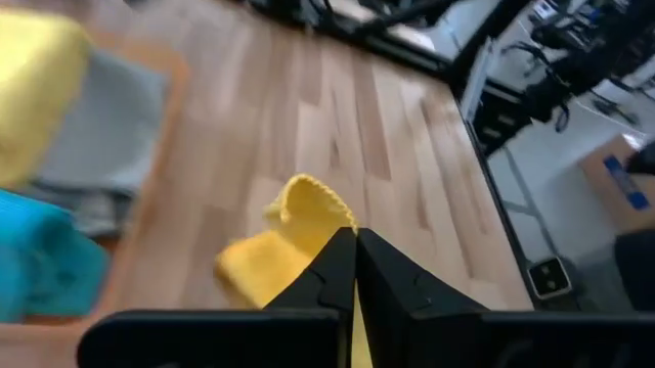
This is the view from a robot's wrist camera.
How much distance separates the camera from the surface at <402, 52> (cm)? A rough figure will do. Roughly 65 centimeters.
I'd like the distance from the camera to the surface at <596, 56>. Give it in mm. Around 652 millimeters.
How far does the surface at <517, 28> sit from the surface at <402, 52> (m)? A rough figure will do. Close to 0.22 meters.
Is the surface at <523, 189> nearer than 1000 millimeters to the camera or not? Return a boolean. False
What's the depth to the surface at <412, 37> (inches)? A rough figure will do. Estimated at 27 inches.
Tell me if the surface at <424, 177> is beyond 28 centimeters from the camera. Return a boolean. True
